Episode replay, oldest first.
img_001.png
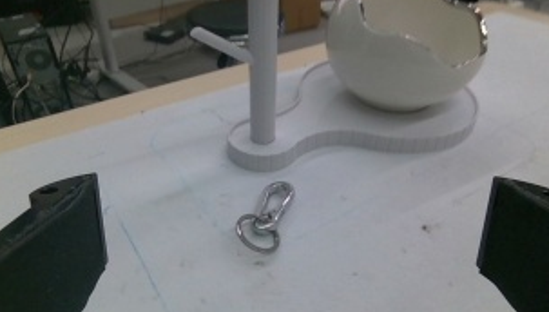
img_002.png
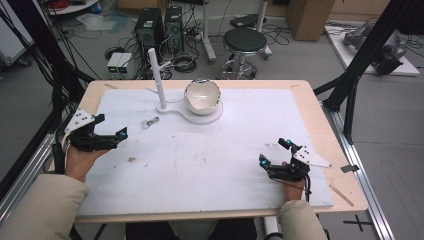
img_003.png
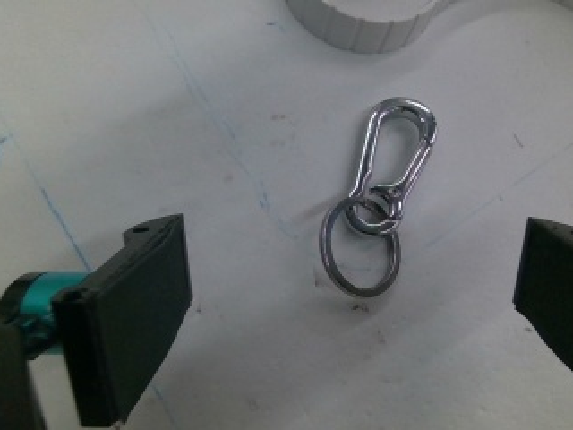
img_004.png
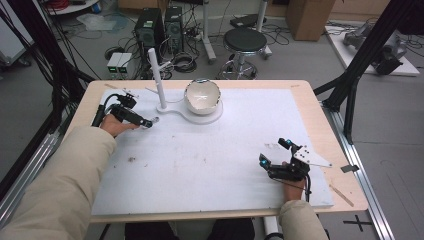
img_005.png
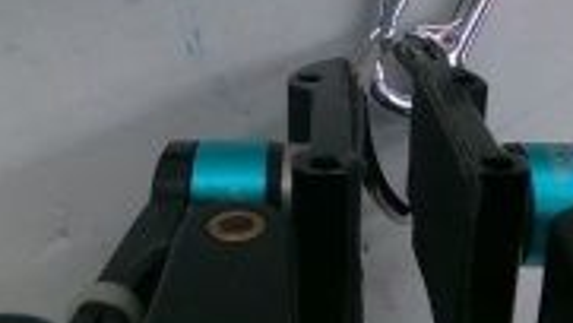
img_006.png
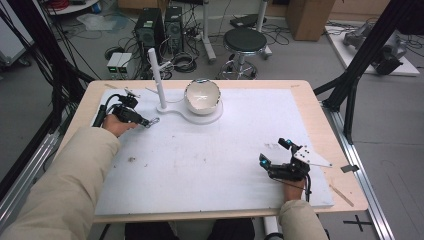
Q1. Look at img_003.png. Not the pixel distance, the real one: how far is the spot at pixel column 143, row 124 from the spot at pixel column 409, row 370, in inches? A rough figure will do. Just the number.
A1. 4

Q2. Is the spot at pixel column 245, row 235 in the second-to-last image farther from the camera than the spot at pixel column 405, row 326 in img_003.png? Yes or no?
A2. No.

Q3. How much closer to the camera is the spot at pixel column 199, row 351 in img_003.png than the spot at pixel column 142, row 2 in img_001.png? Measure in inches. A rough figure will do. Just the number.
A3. 64

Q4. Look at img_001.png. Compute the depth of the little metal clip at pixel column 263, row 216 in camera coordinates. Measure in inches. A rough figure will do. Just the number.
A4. 11

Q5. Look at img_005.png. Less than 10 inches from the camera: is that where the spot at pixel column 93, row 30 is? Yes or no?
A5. Yes.

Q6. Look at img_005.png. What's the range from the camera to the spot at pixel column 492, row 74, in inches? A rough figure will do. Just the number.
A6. 5

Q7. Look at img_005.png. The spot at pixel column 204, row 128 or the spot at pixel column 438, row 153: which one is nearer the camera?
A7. spot at pixel column 438, row 153

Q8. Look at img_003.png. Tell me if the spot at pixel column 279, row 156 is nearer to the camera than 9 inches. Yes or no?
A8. Yes.

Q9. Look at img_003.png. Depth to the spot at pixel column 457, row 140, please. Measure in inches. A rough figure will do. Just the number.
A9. 5

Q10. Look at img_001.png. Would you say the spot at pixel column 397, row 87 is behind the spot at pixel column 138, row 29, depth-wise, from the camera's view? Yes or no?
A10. No.

